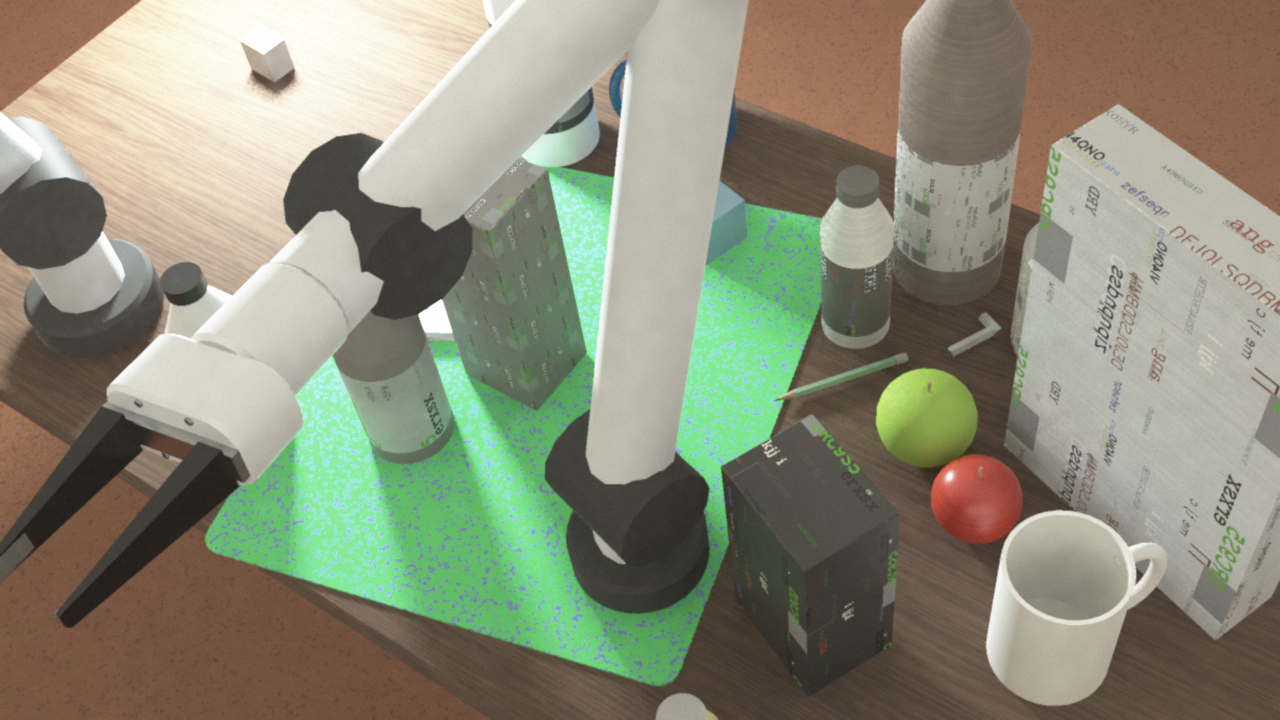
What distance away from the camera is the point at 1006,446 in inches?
42.75

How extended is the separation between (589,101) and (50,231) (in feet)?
1.491

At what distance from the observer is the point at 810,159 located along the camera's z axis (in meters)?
1.292

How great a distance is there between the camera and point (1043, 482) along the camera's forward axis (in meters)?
1.067

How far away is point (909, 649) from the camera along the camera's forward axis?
0.998m

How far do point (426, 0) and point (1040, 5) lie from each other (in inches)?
47.28

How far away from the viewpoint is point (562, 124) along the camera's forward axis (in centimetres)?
127.8

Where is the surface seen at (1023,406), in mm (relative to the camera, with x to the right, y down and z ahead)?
(268, 33, 1034)

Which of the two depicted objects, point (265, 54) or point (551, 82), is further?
point (265, 54)

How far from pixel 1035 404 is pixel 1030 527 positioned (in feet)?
0.398

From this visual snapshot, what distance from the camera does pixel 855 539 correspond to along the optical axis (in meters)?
0.861

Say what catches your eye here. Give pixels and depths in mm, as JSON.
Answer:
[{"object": "pencil", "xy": [845, 376], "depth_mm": 1132}, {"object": "block", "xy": [267, 53], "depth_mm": 1405}]

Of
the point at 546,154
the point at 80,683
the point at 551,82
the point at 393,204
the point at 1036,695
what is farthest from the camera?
the point at 80,683

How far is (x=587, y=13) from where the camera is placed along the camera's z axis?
2.374ft

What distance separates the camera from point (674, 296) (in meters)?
0.844

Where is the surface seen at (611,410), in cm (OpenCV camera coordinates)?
(-1.8, 3.1, 91.1)

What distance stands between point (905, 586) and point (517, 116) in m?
0.459

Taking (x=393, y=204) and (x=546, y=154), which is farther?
(x=546, y=154)
